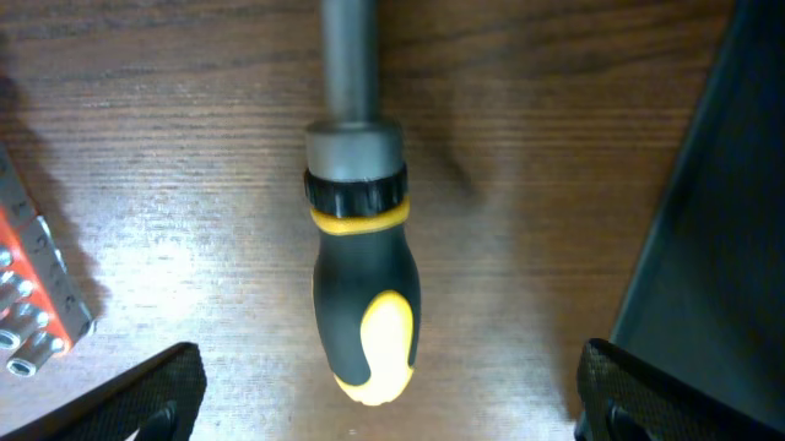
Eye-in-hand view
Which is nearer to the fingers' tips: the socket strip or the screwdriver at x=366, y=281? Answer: screwdriver
